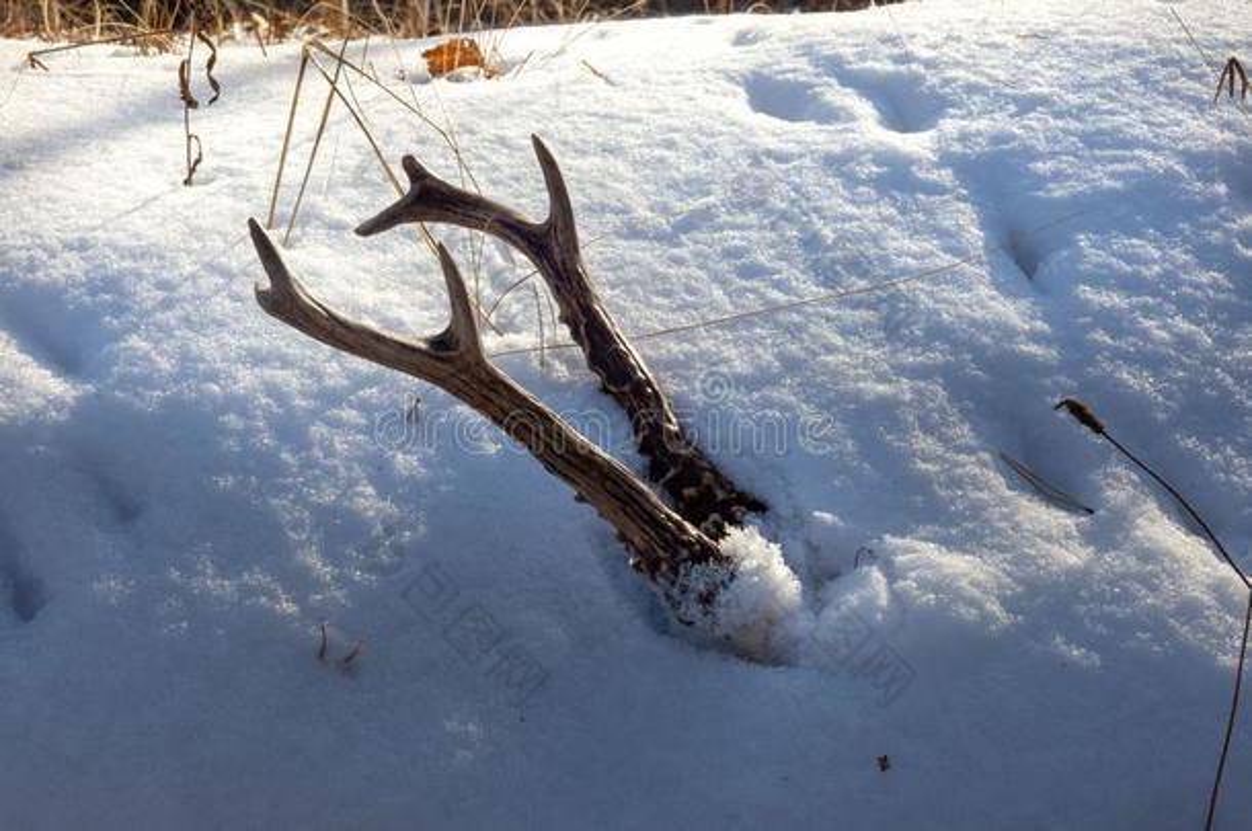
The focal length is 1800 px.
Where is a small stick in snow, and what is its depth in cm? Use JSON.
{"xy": [97, 42], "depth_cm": 85.1}
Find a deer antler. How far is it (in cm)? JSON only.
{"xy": [520, 421], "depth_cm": 63.1}
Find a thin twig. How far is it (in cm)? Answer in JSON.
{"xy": [807, 300], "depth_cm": 73.1}
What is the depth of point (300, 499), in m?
0.669
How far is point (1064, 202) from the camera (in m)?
0.768
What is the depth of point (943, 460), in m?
0.684
